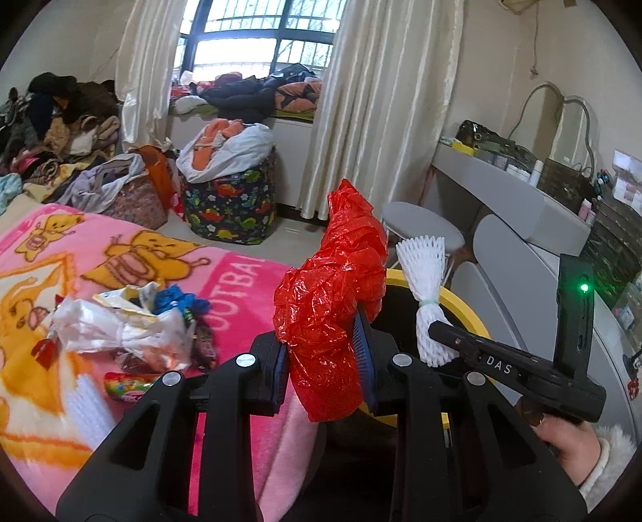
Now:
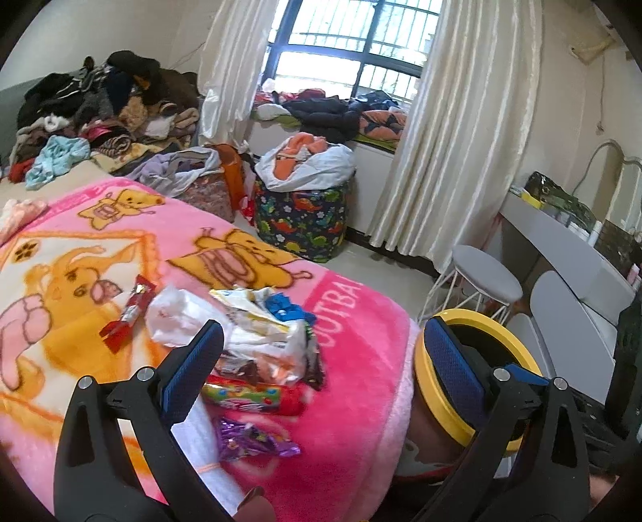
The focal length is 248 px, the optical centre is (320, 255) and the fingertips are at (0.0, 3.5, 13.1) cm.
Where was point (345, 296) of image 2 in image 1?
[243, 275]
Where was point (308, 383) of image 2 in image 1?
[199, 369]
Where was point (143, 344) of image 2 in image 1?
[66, 356]
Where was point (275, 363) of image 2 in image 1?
[165, 354]
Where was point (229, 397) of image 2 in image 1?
[126, 391]
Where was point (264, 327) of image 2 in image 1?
[139, 320]
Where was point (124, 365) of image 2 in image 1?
[55, 378]
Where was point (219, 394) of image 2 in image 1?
[119, 390]
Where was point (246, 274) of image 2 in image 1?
[147, 272]
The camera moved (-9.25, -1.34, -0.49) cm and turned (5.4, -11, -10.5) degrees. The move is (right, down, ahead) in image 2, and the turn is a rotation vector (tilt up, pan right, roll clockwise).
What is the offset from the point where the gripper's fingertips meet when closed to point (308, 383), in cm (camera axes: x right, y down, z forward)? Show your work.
Same point in image 1: (199, 369)
Lens distortion: too large to triangulate
Depth ≈ 23.2 cm
Right of the camera ≈ -1.3 cm
Down from the camera ≈ 13.2 cm
Offset = (right, down, depth) - fingertips = (-1.3, 13.2, 23.2) - (0.0, 3.5, 13.1) = (-1.3, 9.7, 10.1) cm
Would closing now pinch that exact spot? no
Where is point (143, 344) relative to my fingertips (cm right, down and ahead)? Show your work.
Same point in image 1: (66, 356)
Lens distortion: too large to triangulate
Depth ≈ 20.1 cm
Right of the camera ≈ -18.9 cm
Down from the camera ≈ 9.4 cm
Offset = (right, down, depth) - fingertips = (-18.9, 9.4, 20.1) - (0.0, 3.5, 13.1) = (-18.9, 5.9, 7.0) cm
Would closing now pinch that exact spot? no
